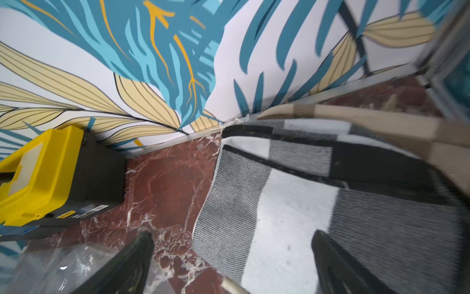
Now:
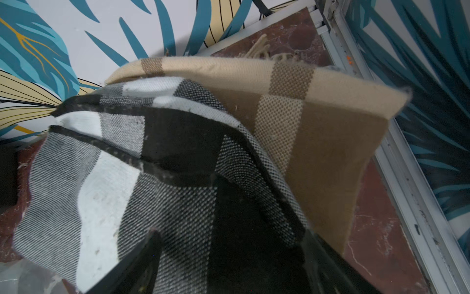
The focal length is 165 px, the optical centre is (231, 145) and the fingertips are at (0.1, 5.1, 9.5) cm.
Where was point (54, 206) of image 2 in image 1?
[223, 207]
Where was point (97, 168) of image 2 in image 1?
[273, 182]
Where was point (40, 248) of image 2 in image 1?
[215, 239]
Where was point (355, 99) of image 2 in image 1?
out of view
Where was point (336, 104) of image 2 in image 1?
out of view
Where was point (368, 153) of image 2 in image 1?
out of view
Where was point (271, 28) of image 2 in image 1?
[376, 86]
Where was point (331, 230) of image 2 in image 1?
out of view
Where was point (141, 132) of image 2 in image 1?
[326, 158]
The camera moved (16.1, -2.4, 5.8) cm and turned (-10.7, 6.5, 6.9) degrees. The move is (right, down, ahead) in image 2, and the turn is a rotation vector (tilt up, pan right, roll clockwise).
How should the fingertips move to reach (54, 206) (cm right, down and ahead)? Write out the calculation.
Match in image 1: (223, 207)
Lens distortion: small
With the camera's turn undone = (223, 207) rotated by (10.7, -6.5, -6.9) degrees = (210, 176)
Disparity in x = 210 - 54 = 156 px
Pixels from centre = 210 - 231 = -21 px
Depth = (focal length × move right - pixels from centre × move ahead) / disparity = (165 × 16.1 - (-21) × 5.8) / 156 = (2656.5 - (-121.8)) / 156 = 2778.3 / 156 = 17.8 cm
Right of the camera ≈ -19.1 cm
Down from the camera ≈ 6.2 cm
From the fingertips = (right, down, depth) - fingertips = (-19.1, 6.2, 17.8) - (0.1, 5.1, 9.5) = (-19.2, 1.1, 8.3) cm
Would the fingertips close on that exact spot? no
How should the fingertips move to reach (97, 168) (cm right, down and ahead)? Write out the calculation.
Match in image 1: (273, 182)
Lens distortion: small
With the camera's turn undone = (273, 182) rotated by (10.7, -6.5, -6.9) degrees = (255, 146)
Disparity in x = 255 - 97 = 158 px
Pixels from centre = 255 - 231 = 24 px
Depth = (focal length × move right - pixels from centre × move ahead) / disparity = (165 × 16.1 - 24 × 5.8) / 158 = (2656.5 - 139.2) / 158 = 2517.3 / 158 = 15.9 cm
Right of the camera = (x - centre x) × depth / focal length = (97 - 231) × 15.9 / 165 = -12.9 cm
Down from the camera = (y - centre y) × depth / focal length = (168 - 145) × 15.9 / 165 = 2.2 cm
From the fingertips = (right, down, depth) - fingertips = (-12.9, 2.2, 15.9) - (0.1, 5.1, 9.5) = (-13.0, -2.9, 6.4) cm
Would the fingertips close on that exact spot? no
